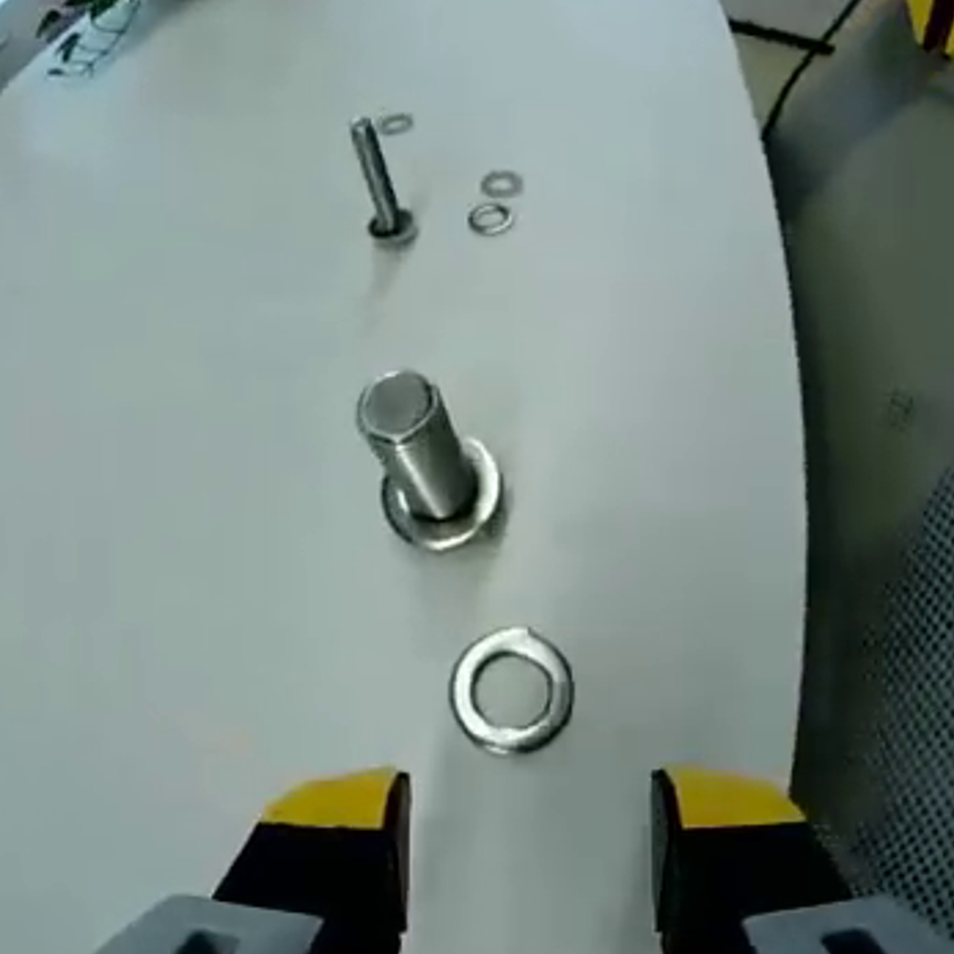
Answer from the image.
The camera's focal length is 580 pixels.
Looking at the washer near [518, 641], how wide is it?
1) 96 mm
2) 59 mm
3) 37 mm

3

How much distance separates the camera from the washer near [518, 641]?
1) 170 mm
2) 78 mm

1

